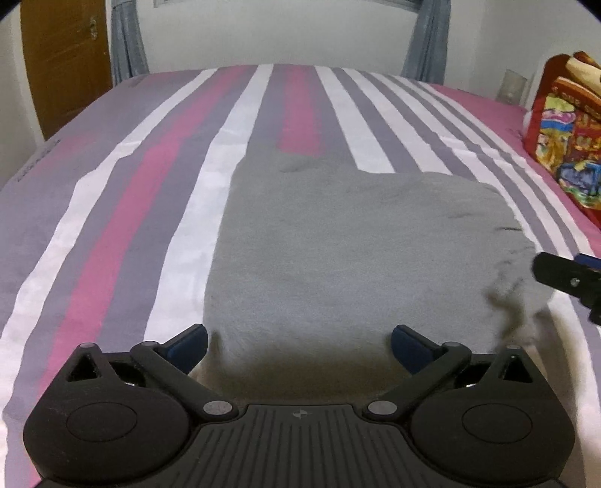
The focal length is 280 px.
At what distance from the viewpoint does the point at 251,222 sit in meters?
0.218

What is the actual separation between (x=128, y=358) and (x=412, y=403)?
0.091m

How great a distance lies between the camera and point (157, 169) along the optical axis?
1.119 feet

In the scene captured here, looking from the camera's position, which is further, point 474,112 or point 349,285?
point 474,112

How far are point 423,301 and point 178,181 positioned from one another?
30.6 centimetres

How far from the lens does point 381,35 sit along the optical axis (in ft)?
4.121

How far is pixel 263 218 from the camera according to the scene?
0.725 feet

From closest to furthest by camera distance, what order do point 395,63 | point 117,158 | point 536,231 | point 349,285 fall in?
1. point 349,285
2. point 536,231
3. point 117,158
4. point 395,63

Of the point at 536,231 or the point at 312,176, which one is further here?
the point at 536,231

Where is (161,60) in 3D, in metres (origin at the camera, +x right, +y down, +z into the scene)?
(-0.855, -1.237, 1.246)

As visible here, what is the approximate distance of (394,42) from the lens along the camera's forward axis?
4.223 feet

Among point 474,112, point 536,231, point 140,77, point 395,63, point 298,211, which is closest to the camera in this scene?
point 298,211

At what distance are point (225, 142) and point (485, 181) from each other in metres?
0.420

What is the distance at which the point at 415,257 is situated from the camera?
19.9cm

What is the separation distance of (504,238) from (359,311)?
16.7 cm

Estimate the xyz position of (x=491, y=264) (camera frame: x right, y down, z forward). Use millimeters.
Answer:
(160, 4, 193)

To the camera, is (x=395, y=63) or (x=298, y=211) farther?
(x=395, y=63)

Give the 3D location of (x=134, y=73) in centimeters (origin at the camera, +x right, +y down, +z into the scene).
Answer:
(-99.0, -111.8, 117.9)

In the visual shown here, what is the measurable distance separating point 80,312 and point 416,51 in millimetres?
1958

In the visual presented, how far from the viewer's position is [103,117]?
1.677 feet

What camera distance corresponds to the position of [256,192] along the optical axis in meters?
0.242

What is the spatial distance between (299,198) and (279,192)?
20 mm

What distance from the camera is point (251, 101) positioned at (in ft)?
1.735
